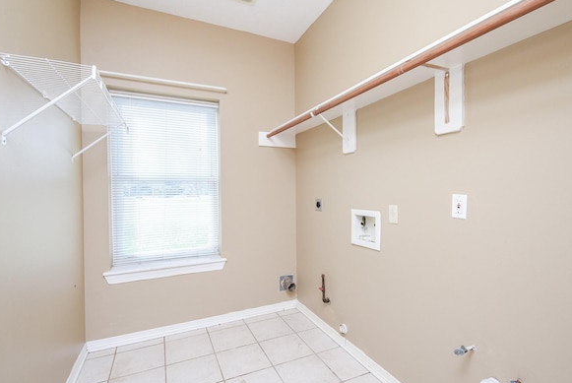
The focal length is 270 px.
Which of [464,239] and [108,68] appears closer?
[464,239]

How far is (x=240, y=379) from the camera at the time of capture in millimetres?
1726

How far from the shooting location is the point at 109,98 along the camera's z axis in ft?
4.98

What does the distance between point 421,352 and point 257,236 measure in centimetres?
163

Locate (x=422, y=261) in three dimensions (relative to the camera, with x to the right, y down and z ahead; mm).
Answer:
(740, 378, 1416)

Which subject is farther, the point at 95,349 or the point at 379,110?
the point at 95,349

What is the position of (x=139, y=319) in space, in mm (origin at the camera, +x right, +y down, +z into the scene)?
(-1215, 1064, 2217)

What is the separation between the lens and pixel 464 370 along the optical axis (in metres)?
1.22

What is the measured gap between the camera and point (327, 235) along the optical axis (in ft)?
7.46

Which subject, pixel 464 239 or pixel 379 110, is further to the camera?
pixel 379 110

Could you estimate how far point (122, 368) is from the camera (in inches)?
73.3

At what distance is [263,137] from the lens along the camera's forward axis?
261 cm

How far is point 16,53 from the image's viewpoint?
3.81ft

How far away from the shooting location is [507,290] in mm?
1060

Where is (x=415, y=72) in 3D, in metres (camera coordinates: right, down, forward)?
(0.63, -0.57, 1.28)

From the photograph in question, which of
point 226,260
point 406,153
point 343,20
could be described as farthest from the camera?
point 226,260

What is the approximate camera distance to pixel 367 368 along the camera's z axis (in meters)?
1.77

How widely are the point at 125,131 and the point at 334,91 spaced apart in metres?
1.75

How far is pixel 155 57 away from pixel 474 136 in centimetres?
238

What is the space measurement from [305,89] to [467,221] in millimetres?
1874

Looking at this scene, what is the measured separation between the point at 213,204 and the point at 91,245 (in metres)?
0.99

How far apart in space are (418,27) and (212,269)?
2347 millimetres

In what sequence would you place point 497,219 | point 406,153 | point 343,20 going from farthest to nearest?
point 343,20
point 406,153
point 497,219
